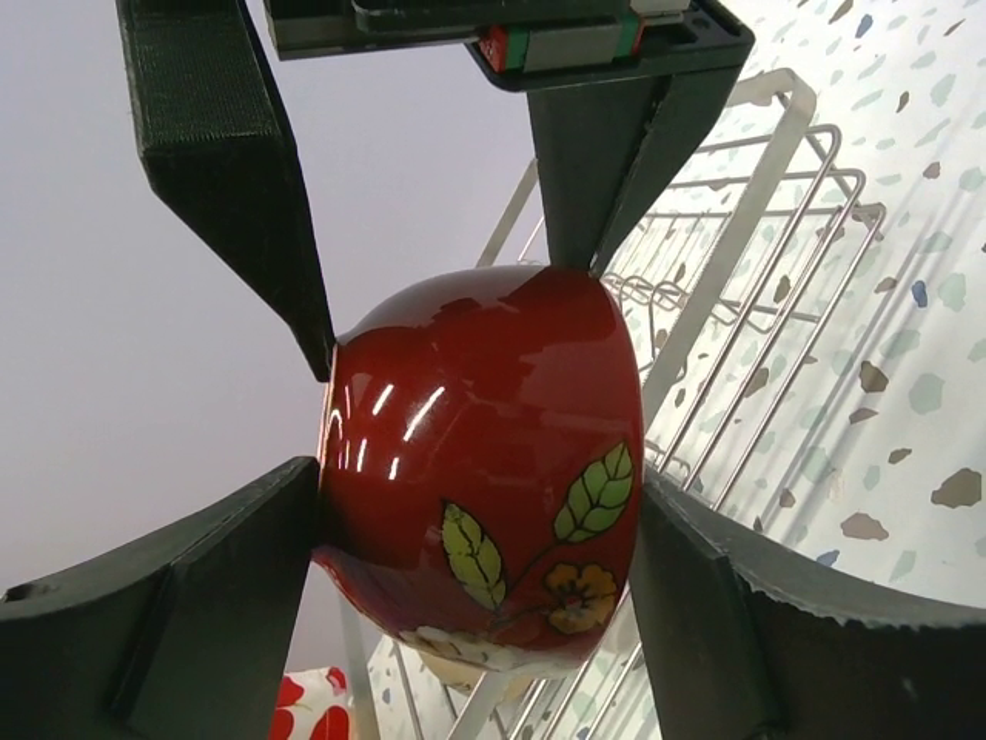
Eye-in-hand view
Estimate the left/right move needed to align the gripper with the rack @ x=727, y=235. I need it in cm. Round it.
right: 10 centimetres
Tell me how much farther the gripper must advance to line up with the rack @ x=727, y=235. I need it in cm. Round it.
13 centimetres
